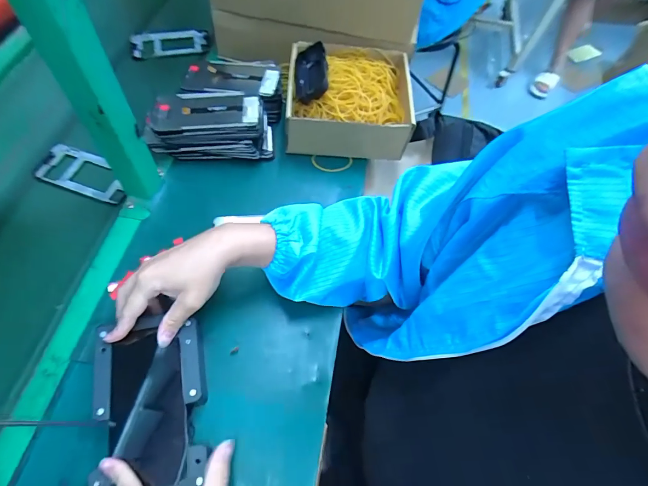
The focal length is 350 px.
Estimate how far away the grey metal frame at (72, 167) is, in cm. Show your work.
Edge pixels: (40, 164), (125, 194)
Real span ≈ 14.4 cm
Span in the image = √((125 − 40)² + (194 − 164)²) = 90 px
Depth = focal length × real span / span in the image = 350 × 14.4 / 90 = 56.0 cm
